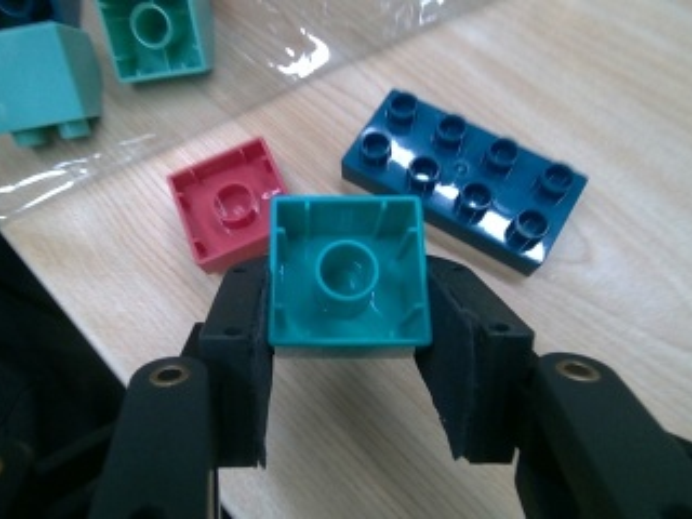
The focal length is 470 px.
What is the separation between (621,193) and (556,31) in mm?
63

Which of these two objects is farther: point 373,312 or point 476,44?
point 476,44

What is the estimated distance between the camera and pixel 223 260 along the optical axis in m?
0.131

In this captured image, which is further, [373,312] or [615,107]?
[615,107]

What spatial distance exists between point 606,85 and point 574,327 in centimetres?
8.2

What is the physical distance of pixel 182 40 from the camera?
0.158m

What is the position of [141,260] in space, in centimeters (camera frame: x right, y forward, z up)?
(-6.4, 14.2, 0.0)

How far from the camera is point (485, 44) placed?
0.544ft

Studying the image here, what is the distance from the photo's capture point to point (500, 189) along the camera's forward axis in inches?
5.37

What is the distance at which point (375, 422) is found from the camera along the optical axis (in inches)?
4.93

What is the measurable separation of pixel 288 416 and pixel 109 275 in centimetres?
7.1

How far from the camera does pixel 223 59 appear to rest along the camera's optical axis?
0.167 m

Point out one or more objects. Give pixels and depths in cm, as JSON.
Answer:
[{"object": "upside-down teal brick", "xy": [347, 271], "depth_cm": 9.8}, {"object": "dark blue eight-stud brick", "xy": [466, 178], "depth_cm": 13.8}, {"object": "red square brick", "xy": [228, 202], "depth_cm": 13.7}]

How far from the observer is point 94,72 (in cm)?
15.9

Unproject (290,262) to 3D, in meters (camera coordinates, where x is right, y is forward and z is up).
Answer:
(-0.012, 0.100, -0.001)

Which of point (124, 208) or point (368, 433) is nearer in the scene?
point (368, 433)

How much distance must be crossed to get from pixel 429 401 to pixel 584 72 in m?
0.118

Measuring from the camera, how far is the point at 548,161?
13.8 centimetres
